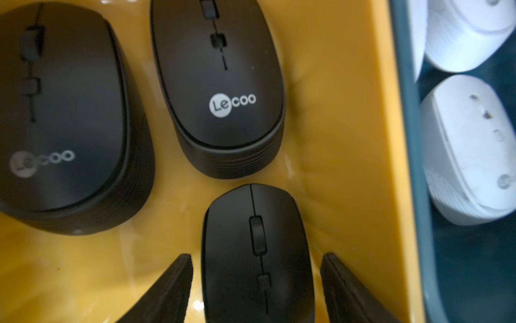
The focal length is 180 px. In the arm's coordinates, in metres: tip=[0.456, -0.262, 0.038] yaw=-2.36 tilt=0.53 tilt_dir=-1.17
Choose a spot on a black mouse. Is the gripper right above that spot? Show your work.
Black mouse: at (256, 237)
Spot straight below the gripper: (255, 263)
Gap right in the picture ≈ -0.001 m
Gap up in the picture ≈ 0.017 m
Picture right, in the arm's axes = (cos(yaw), sin(yaw)) = (cos(-2.36), sin(-2.36)) = (-0.710, -0.704)
Picture up, in the arm's axes = (-sin(yaw), cos(yaw)) = (0.704, -0.710)
Move = gap right × picture right + gap up × picture up = -0.001 × (-0.710, -0.704) + 0.017 × (0.704, -0.710) = (0.013, -0.011) m
Target = tip + move = (0.456, -0.262) + (0.013, -0.011) = (0.469, -0.273) m
Length of the move = √(0.013² + (-0.011)²) = 0.017 m
Lined up (within 0.02 m)? 0.017 < 0.02, so yes
